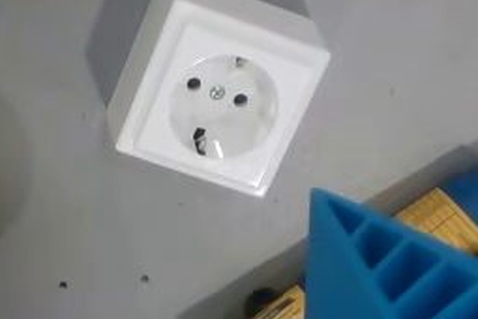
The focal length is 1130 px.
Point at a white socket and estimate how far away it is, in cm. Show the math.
Location: (220, 75)
Opposite edges: (130, 52), (301, 119)
Size in the image = sqrt((301 - 130)**2 + (119 - 52)**2) = 184 px
Physical size ~ 6.9 cm
Distance = focal length * physical size / size in the image = 1130 * 6.9 / 184 = 42.4 cm
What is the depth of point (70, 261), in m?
0.494
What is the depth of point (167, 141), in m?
0.415
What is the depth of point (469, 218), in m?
0.459
